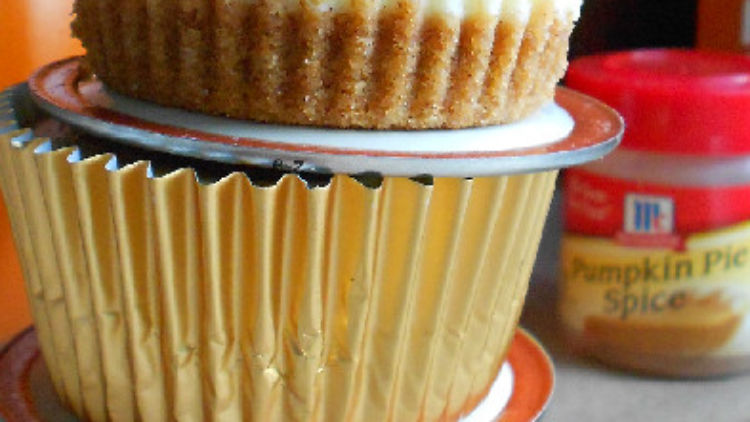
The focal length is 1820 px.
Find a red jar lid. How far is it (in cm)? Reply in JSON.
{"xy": [697, 100], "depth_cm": 33.7}
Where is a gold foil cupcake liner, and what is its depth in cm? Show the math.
Position in the image: (260, 293)
Edges: (20, 254), (516, 323)
Size in pixels = √((516 − 20)² + (323 − 254)²) = 501 px
True size ≈ 6.0 cm
Depth = focal length × true size ÷ size in pixels = 1820 × 6.0 ÷ 501 = 21.8 cm
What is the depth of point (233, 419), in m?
0.221
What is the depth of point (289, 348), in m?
0.218
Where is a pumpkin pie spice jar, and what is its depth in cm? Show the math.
Position in the image: (686, 212)
Edges: (666, 373), (708, 52)
Size in pixels = √((708 − 666)² + (373 − 52)²) = 324 px
True size ≈ 6.1 cm
Depth = focal length × true size ÷ size in pixels = 1820 × 6.1 ÷ 324 = 34.3 cm
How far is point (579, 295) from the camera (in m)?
0.354
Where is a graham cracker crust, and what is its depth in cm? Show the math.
Position in the image: (321, 62)
Edges: (84, 46), (562, 73)
Size in pixels = √((562 − 84)² + (73 − 46)²) = 479 px
True size ≈ 5.7 cm
Depth = focal length × true size ÷ size in pixels = 1820 × 5.7 ÷ 479 = 21.7 cm
